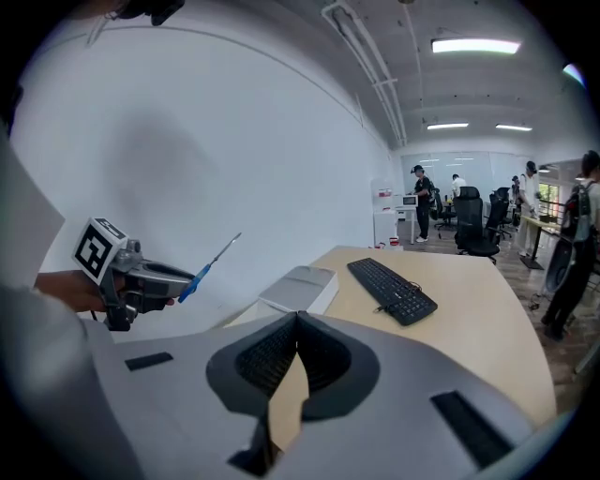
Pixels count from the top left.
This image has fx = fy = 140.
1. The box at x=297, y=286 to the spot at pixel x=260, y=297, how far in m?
0.132
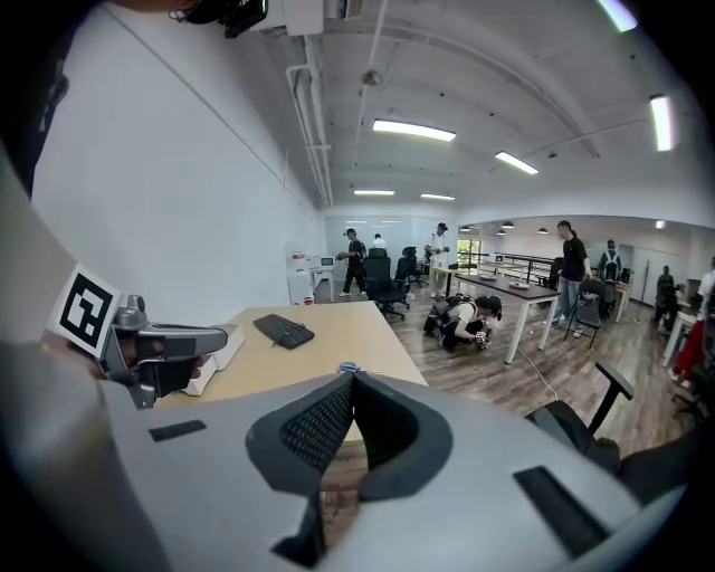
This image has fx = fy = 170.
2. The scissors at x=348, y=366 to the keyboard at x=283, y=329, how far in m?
0.423
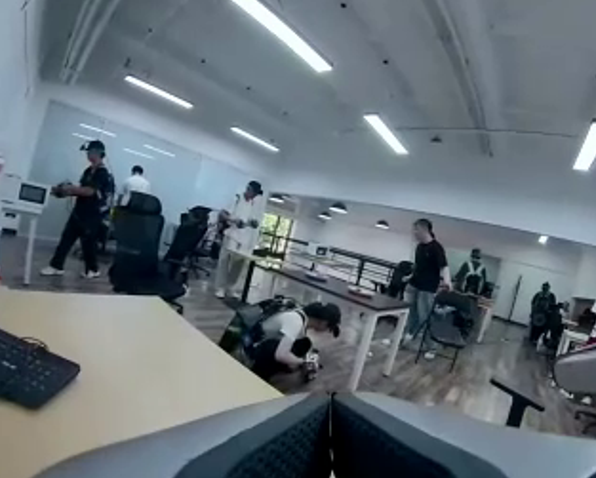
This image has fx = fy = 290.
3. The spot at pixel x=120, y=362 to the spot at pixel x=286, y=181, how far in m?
6.007
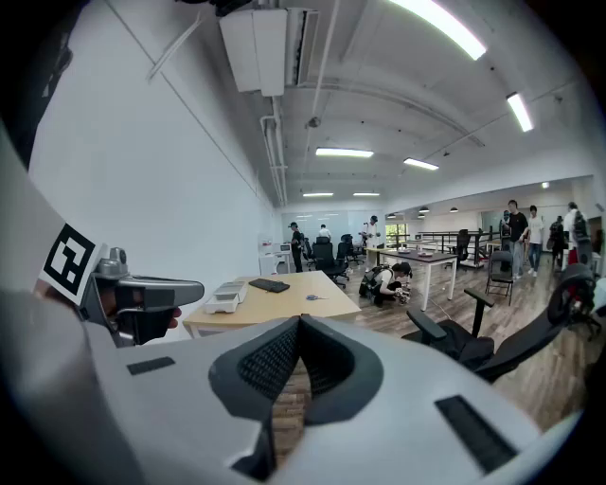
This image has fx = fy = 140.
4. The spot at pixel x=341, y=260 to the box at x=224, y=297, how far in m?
2.690
